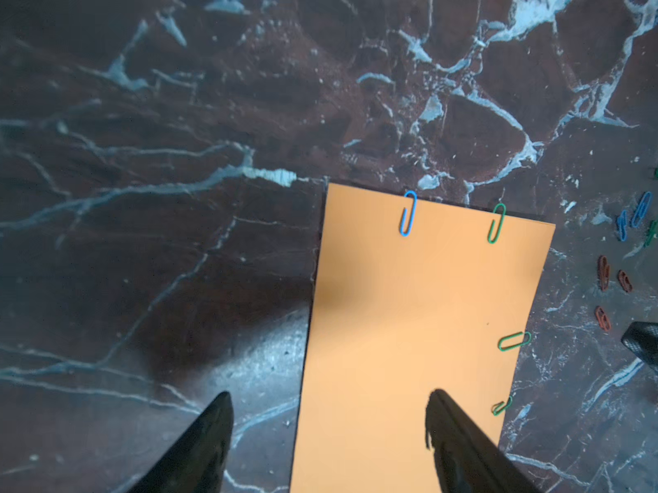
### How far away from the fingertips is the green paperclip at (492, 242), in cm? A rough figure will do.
About 12 centimeters.

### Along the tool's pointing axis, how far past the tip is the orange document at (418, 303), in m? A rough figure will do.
About 0.06 meters.

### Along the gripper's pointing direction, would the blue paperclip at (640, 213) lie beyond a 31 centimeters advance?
No.

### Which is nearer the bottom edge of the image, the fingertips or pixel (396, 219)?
The fingertips.

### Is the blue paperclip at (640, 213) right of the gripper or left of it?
Right.

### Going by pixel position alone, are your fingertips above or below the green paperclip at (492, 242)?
Below.

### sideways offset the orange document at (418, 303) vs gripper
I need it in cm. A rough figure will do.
Right: 5 centimeters.

